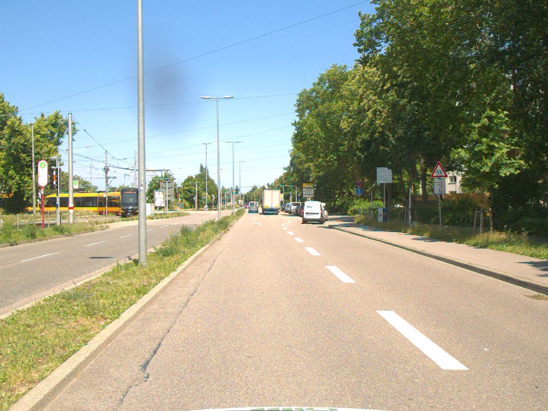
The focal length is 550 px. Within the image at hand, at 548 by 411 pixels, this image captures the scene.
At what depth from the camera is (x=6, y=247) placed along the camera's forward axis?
22.5 meters

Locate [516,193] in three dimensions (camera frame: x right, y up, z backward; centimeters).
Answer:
(1202, 57, -2761)

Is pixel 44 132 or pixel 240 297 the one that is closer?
pixel 240 297

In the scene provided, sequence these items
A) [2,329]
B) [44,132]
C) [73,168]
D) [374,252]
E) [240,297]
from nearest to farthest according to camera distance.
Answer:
[2,329], [240,297], [374,252], [73,168], [44,132]

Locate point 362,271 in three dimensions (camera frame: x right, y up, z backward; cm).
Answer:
(211, -150, -1315)

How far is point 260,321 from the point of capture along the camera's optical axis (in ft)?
24.1

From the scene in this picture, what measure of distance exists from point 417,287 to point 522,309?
226 centimetres

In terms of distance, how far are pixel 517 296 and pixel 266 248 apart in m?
10.8

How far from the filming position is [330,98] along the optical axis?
7277cm

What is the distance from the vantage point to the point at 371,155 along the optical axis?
40.5m

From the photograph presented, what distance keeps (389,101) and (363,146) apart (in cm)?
358

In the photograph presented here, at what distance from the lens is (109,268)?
1358 cm

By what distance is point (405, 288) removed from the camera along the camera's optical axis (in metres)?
10.7

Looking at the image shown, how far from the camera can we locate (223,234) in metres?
28.1

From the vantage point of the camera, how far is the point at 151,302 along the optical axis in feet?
27.2

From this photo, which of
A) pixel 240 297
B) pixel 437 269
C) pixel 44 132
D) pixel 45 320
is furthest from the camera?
pixel 44 132

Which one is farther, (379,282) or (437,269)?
(437,269)

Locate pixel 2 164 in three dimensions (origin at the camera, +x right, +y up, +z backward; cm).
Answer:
(-3299, 470, -6658)

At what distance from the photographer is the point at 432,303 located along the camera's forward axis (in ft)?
29.5

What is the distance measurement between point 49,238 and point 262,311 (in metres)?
22.1

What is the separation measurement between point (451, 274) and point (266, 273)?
4.30 meters

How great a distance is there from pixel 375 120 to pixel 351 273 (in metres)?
29.4

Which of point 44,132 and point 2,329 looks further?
point 44,132
